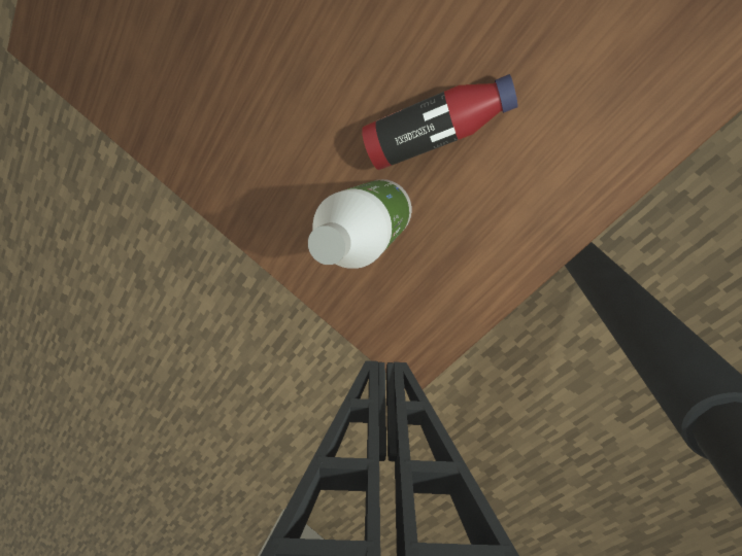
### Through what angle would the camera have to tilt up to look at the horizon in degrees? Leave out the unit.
66

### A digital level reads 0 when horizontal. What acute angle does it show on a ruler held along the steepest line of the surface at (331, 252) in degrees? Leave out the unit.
0

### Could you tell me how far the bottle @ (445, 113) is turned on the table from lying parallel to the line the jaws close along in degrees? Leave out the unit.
24

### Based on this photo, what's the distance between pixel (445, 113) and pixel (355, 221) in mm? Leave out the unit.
143

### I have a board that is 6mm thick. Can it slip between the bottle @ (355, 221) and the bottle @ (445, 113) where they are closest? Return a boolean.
true

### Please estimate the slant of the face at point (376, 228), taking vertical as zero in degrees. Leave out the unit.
31

